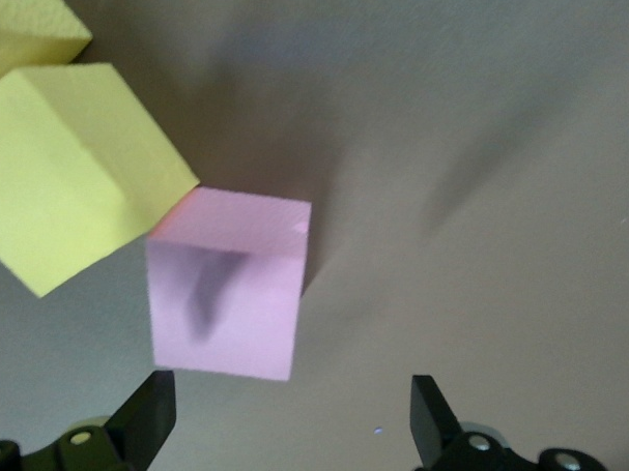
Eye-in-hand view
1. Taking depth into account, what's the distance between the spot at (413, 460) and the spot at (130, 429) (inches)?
Just about 9.3 inches.
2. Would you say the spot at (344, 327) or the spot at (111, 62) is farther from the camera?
The spot at (344, 327) is deeper.
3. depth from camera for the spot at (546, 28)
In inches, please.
The camera is 6.7 inches from the spot at (546, 28).
